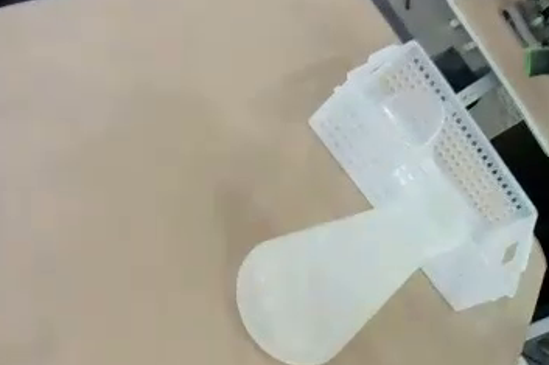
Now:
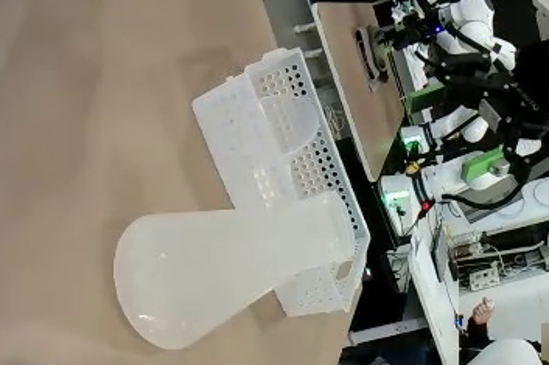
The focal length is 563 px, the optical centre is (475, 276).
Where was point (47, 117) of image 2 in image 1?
[142, 171]
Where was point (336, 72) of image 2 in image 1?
[490, 56]
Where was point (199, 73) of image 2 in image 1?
[314, 90]
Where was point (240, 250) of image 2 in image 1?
[354, 258]
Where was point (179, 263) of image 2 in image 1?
[301, 281]
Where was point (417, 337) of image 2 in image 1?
out of view
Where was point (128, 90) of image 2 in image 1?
[231, 125]
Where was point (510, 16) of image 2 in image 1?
out of view
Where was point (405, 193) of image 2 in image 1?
out of view
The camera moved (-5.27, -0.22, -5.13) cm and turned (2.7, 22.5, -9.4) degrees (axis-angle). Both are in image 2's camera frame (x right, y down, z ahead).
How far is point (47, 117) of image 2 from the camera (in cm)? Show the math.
Same point in image 1: (142, 171)
Lens distortion: too large to triangulate
Estimated depth ≈ 29.1 cm
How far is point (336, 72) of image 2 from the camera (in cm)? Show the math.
Same point in image 1: (490, 56)
Lens distortion: too large to triangulate
Estimated depth ≈ 159.7 cm
